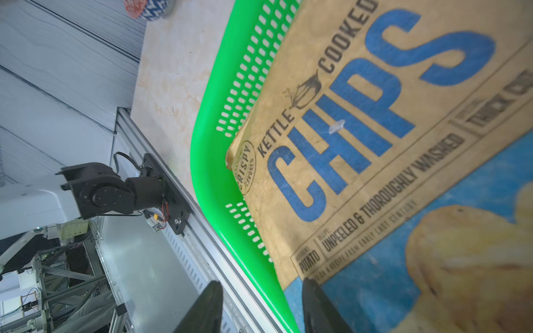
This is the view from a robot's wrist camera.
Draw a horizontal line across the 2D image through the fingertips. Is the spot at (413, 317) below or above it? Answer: The spot at (413, 317) appears below the fingertips in the 2D image.
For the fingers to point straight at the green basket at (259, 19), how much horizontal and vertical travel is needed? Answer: Go 0.4 cm to the left and 12.6 cm up.
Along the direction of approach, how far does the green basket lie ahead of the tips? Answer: That'd be 12.2 cm.
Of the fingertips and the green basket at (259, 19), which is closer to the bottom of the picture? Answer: The fingertips are nearer the bottom of the picture than the green basket at (259, 19).
